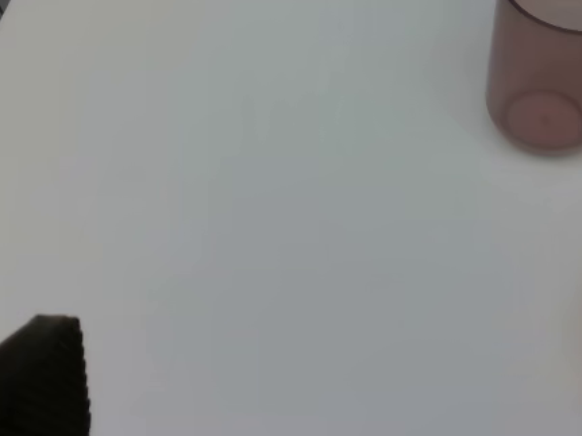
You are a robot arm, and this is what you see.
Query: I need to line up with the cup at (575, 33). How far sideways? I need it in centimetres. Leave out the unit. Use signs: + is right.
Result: +9.2
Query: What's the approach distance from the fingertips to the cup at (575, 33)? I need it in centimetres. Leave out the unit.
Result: 19.7
